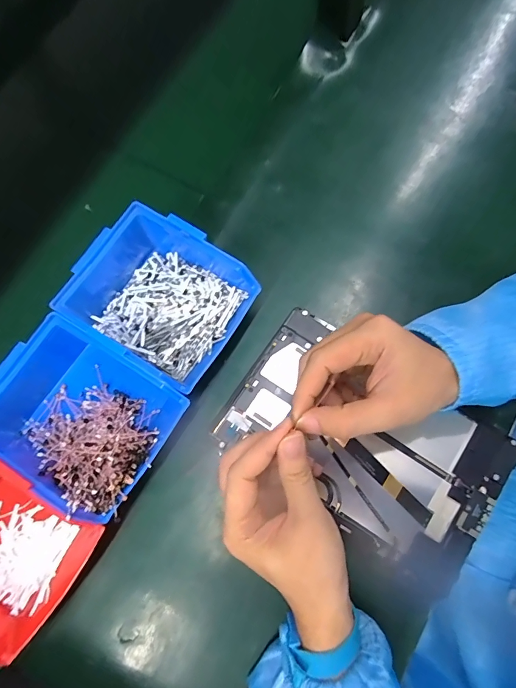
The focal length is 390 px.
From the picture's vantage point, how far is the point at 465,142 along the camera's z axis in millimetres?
437

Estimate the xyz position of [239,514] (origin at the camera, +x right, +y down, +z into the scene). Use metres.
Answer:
(-0.012, 0.112, 0.245)

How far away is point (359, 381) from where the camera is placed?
0.302 metres

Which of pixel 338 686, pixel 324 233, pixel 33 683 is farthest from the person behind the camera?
pixel 324 233

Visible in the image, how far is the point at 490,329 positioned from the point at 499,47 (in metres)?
0.398

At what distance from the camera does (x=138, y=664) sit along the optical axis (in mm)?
313

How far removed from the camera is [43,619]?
0.990ft

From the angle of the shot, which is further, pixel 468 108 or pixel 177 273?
pixel 468 108

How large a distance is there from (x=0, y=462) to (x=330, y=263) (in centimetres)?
34.6

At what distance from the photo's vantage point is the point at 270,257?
41.4 cm

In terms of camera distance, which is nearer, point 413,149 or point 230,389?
point 230,389

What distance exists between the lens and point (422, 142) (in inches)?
17.32

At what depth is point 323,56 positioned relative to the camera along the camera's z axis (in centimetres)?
47.8

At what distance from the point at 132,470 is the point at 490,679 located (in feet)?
1.122

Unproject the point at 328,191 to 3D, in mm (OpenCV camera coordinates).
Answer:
(81, -170, 445)

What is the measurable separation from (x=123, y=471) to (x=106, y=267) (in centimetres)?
20.6

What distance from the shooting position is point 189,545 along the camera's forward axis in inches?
14.23

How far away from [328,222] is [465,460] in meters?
0.283

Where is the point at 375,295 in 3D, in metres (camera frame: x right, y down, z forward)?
(0.123, -0.050, 0.400)

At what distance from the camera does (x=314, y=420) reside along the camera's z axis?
25.0 cm

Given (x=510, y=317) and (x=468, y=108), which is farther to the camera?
(x=468, y=108)

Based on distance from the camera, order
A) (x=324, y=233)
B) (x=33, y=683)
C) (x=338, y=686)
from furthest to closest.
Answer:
(x=324, y=233), (x=33, y=683), (x=338, y=686)

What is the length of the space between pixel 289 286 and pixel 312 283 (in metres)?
0.025
